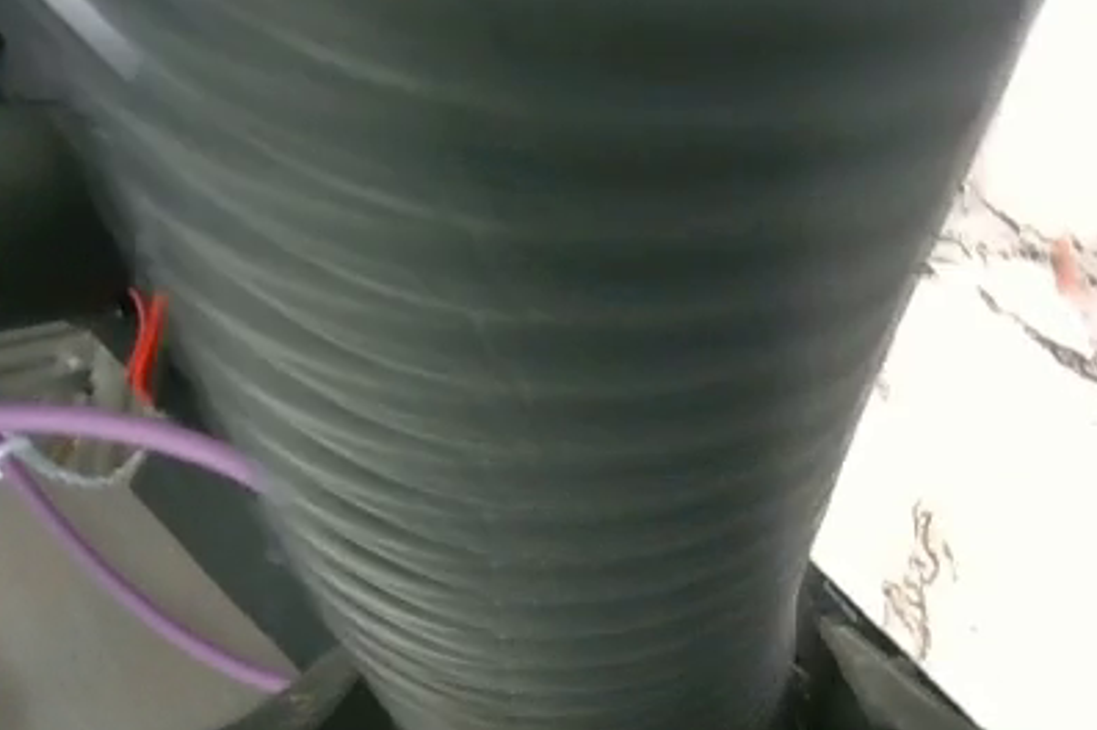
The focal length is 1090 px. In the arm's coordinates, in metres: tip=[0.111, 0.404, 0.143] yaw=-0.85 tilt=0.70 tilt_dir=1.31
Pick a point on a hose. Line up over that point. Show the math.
Hose: at (542, 161)
Going straight down, the gripper lands at: (853, 443)
Offset right in the picture ≈ 0.032 m, ignoring height (the point only appears left of the landing spot because of the viewpoint)
Offset up in the picture ≈ 0.064 m
Picture right, in the arm's axes = (cos(yaw), sin(yaw)) = (cos(-0.85), sin(-0.85)) = (0.660, -0.751)
Picture up, in the arm's axes = (-sin(yaw), cos(yaw)) = (0.751, 0.660)
Move = offset right · picture right + offset up · picture up = 0.032 · (0.660, -0.751) + 0.064 · (0.751, 0.660) = (0.069, 0.018) m
Goal = tip + move = (0.111, 0.404) + (0.069, 0.018) = (0.180, 0.422) m
Length of the move = √(0.069² + 0.018²) = 0.071 m
Lined up before the move (within 0.02 m)? 0.071 ≥ 0.02, so no
